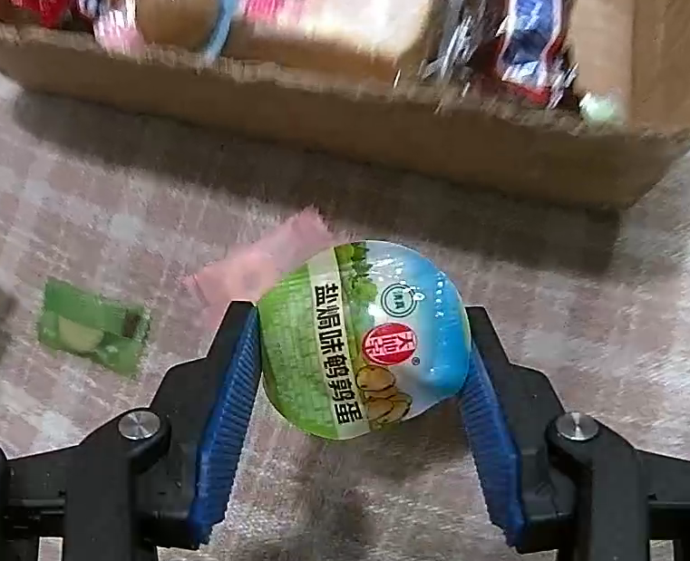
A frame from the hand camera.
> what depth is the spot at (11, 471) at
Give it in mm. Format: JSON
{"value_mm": 72}
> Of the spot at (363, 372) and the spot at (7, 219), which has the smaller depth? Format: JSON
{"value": "spot at (363, 372)"}
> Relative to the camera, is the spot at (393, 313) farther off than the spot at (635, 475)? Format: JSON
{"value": true}
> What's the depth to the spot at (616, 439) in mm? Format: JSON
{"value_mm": 75}
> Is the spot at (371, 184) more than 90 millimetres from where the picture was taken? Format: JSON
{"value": true}
